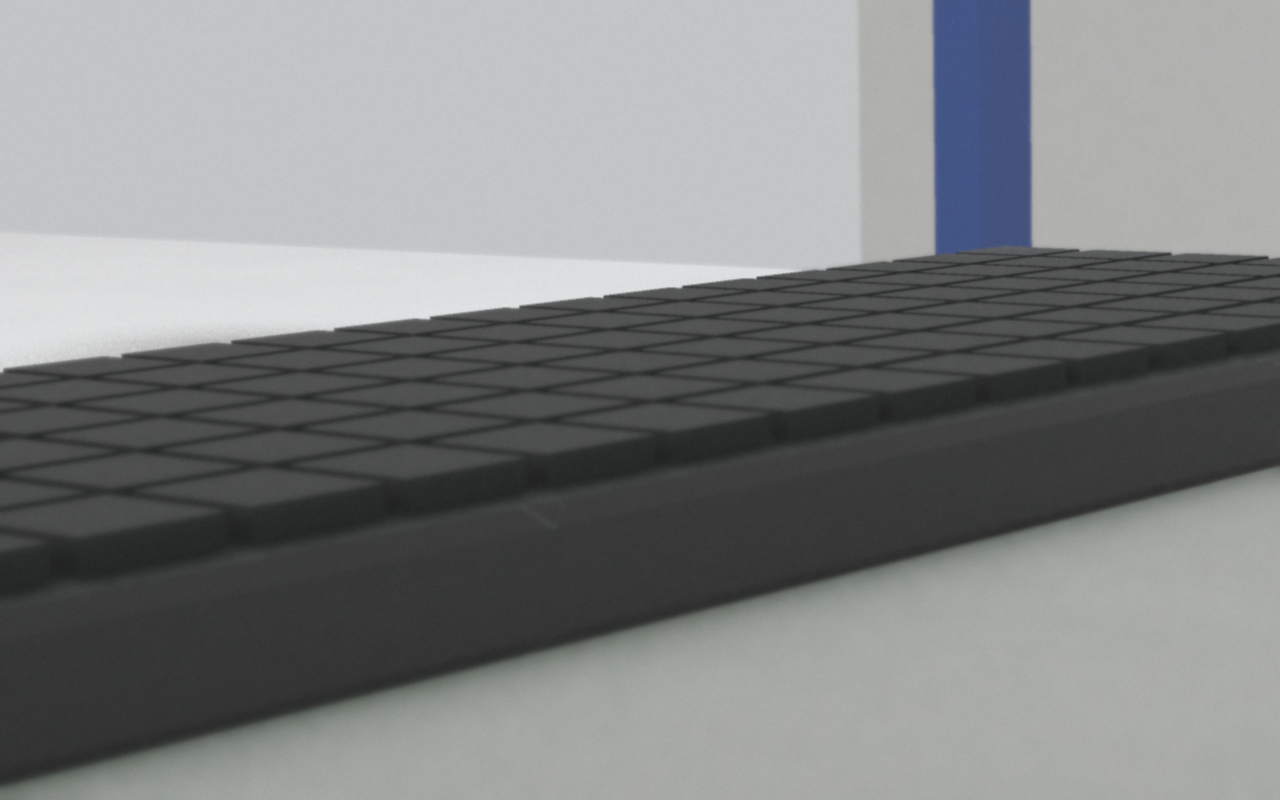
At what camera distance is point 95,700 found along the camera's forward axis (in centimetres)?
23.4

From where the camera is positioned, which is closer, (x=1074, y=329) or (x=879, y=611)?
(x=879, y=611)

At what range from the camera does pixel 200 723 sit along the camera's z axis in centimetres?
24.3

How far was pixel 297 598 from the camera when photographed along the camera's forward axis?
0.820ft

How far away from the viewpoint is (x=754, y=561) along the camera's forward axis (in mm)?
297

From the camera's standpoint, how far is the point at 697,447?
304 millimetres

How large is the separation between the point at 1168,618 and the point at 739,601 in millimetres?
43

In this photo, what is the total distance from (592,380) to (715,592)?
0.200ft

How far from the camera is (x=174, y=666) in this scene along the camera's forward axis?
240 millimetres

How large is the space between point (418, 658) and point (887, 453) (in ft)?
0.23

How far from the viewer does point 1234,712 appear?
0.25 meters

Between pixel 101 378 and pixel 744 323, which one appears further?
pixel 744 323

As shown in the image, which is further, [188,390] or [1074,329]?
[1074,329]

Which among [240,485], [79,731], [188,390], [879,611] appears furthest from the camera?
[188,390]

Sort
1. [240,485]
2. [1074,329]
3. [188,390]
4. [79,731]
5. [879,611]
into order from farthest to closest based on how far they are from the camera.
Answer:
[1074,329] → [188,390] → [879,611] → [240,485] → [79,731]

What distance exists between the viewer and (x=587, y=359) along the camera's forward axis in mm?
368

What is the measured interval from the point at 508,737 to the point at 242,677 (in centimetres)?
2.3

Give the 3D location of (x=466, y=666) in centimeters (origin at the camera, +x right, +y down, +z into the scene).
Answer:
(-1.6, 2.4, 26.8)

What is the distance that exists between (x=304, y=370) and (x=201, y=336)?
21.9cm

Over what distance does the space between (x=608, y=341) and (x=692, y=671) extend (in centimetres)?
12.7

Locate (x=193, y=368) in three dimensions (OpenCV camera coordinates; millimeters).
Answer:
(-56, -4, 368)

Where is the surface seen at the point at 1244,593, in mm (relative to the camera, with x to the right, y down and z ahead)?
(61, 19, 297)

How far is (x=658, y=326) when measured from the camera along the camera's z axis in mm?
408
